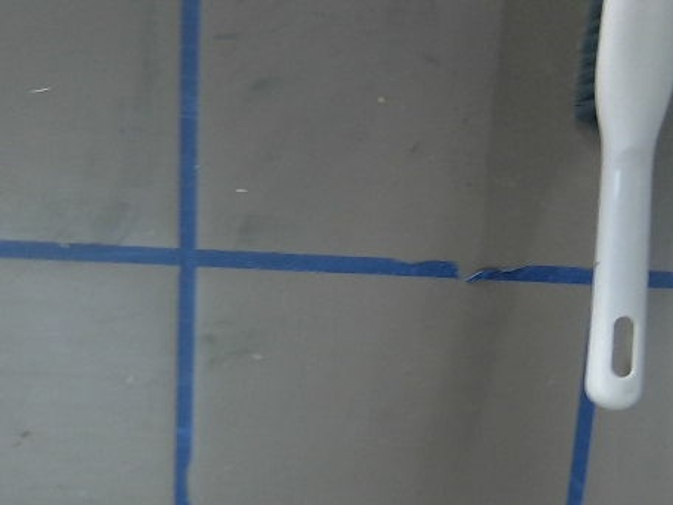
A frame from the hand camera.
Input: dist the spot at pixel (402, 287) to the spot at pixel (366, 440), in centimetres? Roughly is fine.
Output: about 10 centimetres
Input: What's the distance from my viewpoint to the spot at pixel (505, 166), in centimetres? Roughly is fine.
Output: about 38 centimetres
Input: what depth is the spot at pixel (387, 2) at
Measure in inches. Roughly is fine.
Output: about 15 inches
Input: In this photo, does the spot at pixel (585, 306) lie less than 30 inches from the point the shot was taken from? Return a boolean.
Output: true
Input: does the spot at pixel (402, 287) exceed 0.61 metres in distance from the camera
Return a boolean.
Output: false
